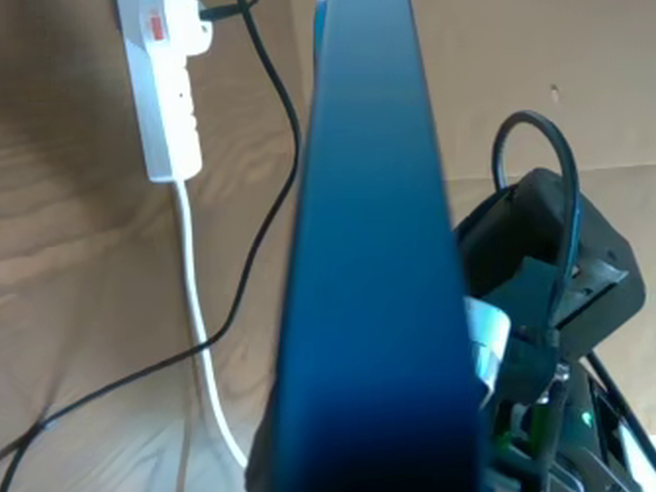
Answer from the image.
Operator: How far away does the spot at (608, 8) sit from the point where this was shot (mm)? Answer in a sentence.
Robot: In this image, the depth of the spot at (608, 8) is roughly 832 millimetres.
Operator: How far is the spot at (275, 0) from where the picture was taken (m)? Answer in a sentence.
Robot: Relative to the camera, the spot at (275, 0) sits at a depth of 0.872 metres.
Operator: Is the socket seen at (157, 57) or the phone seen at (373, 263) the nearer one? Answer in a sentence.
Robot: When the socket seen at (157, 57) and the phone seen at (373, 263) are compared by distance to the camera, the closer is the phone.
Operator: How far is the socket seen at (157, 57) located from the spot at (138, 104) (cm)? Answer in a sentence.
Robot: The real-world distance between the socket seen at (157, 57) and the spot at (138, 104) is approximately 4.2 centimetres.
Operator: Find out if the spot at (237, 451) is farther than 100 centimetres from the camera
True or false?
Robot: False.
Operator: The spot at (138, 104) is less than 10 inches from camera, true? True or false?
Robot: False.
